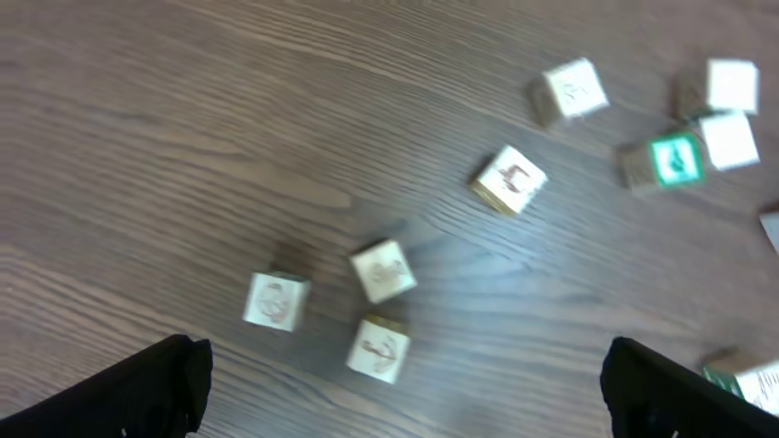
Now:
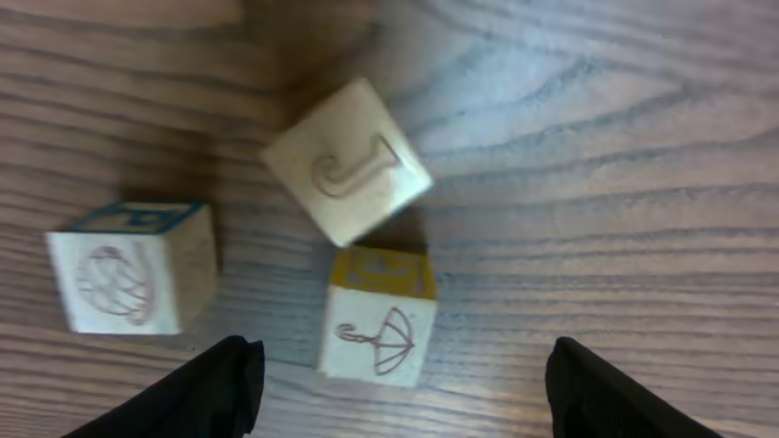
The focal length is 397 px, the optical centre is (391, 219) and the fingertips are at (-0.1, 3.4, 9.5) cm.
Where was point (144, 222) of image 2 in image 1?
[289, 277]
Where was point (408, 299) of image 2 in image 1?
[397, 333]
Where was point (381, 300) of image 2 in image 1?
[385, 331]
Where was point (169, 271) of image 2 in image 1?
[298, 300]
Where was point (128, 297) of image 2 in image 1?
[275, 308]
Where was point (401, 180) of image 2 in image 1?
[403, 279]
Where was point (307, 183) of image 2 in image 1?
[367, 273]
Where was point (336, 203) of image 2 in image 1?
[376, 283]
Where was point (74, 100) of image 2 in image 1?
[268, 223]
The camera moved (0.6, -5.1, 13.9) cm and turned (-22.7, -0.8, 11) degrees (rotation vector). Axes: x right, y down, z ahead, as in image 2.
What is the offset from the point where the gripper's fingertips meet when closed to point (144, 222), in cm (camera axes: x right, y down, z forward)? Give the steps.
Same point in image 1: (289, 277)
Lens distortion: small
Without the rotation = (289, 277) rotated by (22.7, 0.8, -11) degrees = (291, 137)
Parallax in x = 291 - 144 = 147 px
Pixels from centre = 291 - 391 = -100 px
Depth = (focal length * move right - pixels from centre * move ahead) / parallax = (397 * 0.6 - (-100) * 13.9) / 147 = (238.2 - (-1390)) / 147 = 1628.2 / 147 = 11.1 cm
Right of the camera = (x - centre x) * depth / focal length = (144 - 391) * 11.1 / 397 = -6.9 cm
Down from the camera = (y - centre y) * depth / focal length = (222 - 219) * 11.1 / 397 = 0.1 cm
From the fingertips = (right, down, depth) - fingertips = (-6.9, 0.1, 11.1) - (-0.1, 3.4, 9.5) = (-6.8, -3.3, 1.6) cm
Between the fingers? no
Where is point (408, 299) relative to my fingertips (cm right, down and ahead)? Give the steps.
Same point in image 1: (397, 333)
Lens distortion: small
Without the rotation = (397, 333) rotated by (22.7, 0.8, -11) degrees = (408, 170)
Parallax in y = 170 - 299 = -129 px
Pixels from centre = 170 - 219 = -49 px
Depth = (focal length * move down - pixels from centre * move ahead) / parallax = (397 * (-5.1) - (-49) * 13.9) / (-129) = (-2024.7 - (-681.1)) / (-129) = -1343.6 / (-129) = 10.4 cm
Right of the camera = (x - centre x) * depth / focal length = (408 - 391) * 10.4 / 397 = 0.4 cm
Down from the camera = (y - centre y) * depth / focal length = (299 - 219) * 10.4 / 397 = 2.1 cm
From the fingertips = (right, down, depth) - fingertips = (0.4, 2.1, 10.4) - (-0.1, 3.4, 9.5) = (0.5, -1.3, 0.9) cm
Between the fingers? maybe
